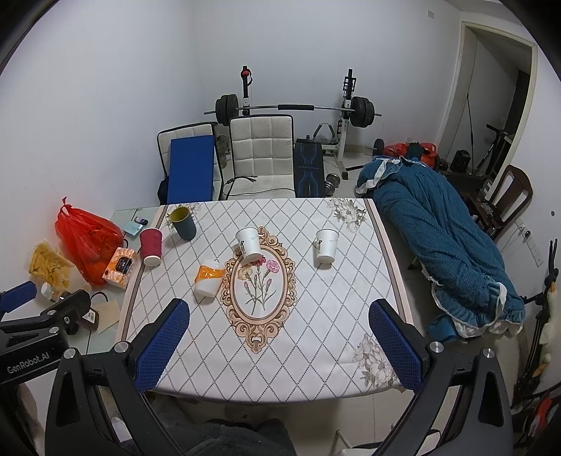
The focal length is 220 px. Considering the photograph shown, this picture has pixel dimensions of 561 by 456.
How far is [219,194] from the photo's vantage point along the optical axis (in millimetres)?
1382

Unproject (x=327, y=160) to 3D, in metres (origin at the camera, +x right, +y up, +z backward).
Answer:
(0.557, 0.912, -2.368)

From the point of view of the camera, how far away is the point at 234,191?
1.366 metres

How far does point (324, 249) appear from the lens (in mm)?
632

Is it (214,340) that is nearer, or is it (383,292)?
(214,340)

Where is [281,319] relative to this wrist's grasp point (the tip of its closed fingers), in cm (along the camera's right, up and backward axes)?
(0.2, -18.3, -42.6)

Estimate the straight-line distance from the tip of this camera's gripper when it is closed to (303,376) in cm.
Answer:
45.0

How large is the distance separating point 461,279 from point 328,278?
90.1 centimetres

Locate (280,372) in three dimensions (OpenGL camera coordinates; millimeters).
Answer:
(1, -334, -461)

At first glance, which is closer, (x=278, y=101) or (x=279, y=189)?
(x=279, y=189)

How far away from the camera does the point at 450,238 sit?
1100mm

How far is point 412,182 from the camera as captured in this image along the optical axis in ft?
4.903

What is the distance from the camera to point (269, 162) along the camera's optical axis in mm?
1402

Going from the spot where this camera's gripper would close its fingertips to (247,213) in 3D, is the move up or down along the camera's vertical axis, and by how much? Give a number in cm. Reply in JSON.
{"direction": "up", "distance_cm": 13.0}

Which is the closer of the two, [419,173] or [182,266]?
[182,266]

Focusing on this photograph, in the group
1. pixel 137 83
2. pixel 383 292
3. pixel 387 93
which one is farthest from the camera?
pixel 387 93

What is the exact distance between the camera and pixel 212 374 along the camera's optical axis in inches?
17.76

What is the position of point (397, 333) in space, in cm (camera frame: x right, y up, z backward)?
(5.2, -4.2, -7.7)

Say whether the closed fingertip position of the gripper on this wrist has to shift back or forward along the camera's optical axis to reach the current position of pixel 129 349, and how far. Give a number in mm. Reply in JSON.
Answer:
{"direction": "back", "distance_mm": 68}

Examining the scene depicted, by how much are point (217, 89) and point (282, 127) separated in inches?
50.40

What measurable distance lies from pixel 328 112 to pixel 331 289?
86.20 inches

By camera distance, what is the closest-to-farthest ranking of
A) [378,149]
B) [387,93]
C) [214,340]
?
1. [214,340]
2. [387,93]
3. [378,149]

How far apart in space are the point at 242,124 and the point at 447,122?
2762 mm

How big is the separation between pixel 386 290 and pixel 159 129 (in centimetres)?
161.2

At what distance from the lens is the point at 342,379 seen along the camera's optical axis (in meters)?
0.440

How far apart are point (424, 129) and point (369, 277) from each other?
274.6 cm

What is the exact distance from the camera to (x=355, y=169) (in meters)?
2.299
